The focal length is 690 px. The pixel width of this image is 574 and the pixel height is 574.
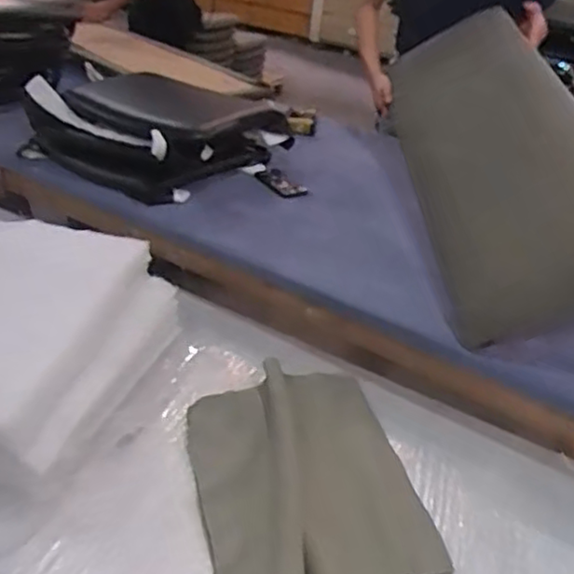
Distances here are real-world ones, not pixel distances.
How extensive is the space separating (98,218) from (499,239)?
0.96 meters

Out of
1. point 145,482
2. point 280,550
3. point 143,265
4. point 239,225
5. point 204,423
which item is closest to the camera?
point 280,550

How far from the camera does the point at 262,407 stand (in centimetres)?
127.6

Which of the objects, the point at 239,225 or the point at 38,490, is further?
the point at 239,225

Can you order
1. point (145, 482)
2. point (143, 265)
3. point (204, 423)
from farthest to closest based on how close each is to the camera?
1. point (143, 265)
2. point (204, 423)
3. point (145, 482)

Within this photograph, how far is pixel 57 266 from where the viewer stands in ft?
4.67

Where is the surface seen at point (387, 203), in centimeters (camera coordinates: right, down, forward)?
(24.2, -20.1, 167.3)

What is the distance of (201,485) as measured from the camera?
1.11m

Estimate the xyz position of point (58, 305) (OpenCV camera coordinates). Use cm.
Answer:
(-45.7, 3.6, 137.6)

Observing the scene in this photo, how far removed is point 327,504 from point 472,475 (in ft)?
0.94

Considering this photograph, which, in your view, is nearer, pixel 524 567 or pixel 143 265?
pixel 524 567

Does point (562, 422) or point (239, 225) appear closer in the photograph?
point (562, 422)

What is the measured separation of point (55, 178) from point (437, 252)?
3.196 ft

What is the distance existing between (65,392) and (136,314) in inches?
11.48

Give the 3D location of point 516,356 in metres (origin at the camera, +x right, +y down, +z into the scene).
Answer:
(0.423, 0.128, 1.276)

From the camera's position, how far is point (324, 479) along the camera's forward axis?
44.18 inches

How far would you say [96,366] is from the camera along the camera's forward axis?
3.910ft

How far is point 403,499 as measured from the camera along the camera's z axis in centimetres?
106.0

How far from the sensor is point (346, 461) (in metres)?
1.16

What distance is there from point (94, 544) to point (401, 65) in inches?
65.55

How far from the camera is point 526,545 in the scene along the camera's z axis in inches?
41.91

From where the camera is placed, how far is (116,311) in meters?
1.38

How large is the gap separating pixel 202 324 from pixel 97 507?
517 mm
